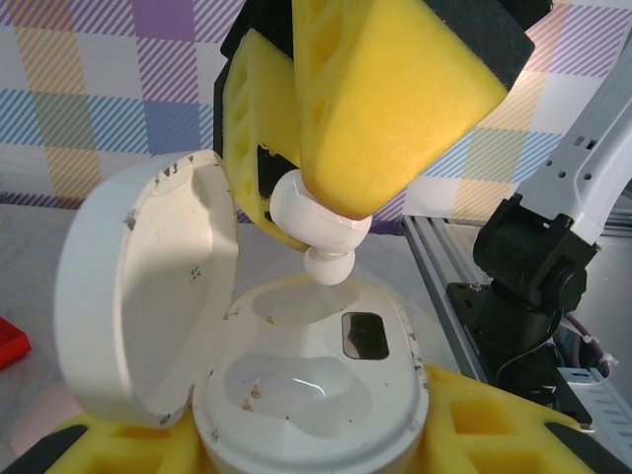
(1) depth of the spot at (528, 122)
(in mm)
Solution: 616
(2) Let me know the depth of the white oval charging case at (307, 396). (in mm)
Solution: 60
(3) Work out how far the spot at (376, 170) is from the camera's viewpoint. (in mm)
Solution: 69
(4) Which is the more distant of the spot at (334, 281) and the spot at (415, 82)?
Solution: spot at (334, 281)
